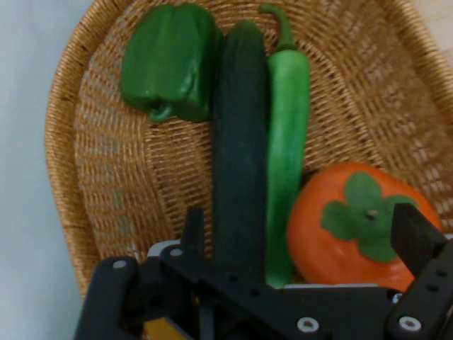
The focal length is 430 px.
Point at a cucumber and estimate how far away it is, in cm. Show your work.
Pixel: (241, 141)
Edge pixels: (214, 152), (266, 152)
Apparent size = 266 - 214 = 52 px
True size ≈ 3.4 cm
Distance from the camera = focal length × true size / apparent size = 430 × 3.4 / 52 = 28.1 cm
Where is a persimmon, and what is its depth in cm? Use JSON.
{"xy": [354, 219], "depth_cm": 23.6}
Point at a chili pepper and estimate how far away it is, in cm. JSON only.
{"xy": [287, 141], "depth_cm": 29.3}
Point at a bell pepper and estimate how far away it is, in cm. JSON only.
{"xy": [169, 60], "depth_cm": 29.2}
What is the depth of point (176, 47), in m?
0.293
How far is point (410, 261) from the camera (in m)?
0.162
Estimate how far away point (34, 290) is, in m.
0.359
